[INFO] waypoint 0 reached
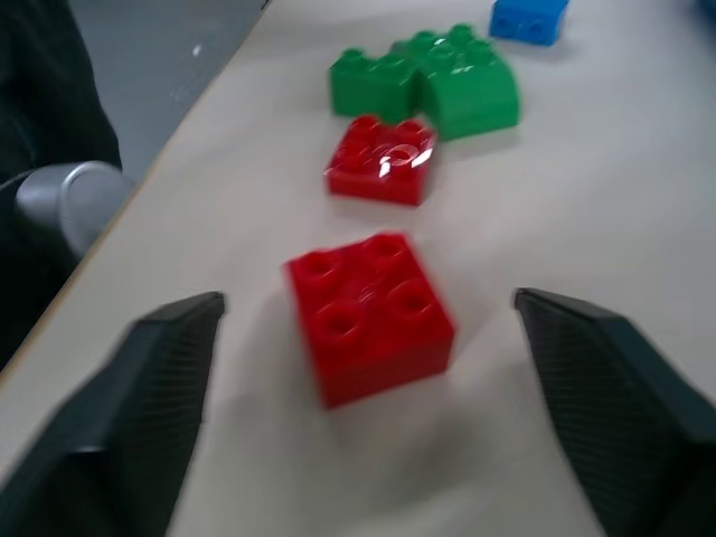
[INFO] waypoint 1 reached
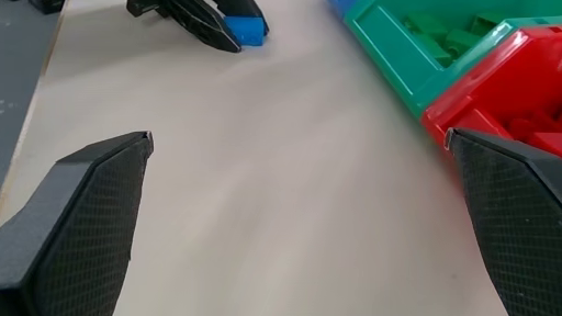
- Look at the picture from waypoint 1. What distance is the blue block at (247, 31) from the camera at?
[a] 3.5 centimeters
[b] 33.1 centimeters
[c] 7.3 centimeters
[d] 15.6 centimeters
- b
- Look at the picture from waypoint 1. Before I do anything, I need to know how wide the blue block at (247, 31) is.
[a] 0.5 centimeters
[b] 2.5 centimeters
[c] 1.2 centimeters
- b
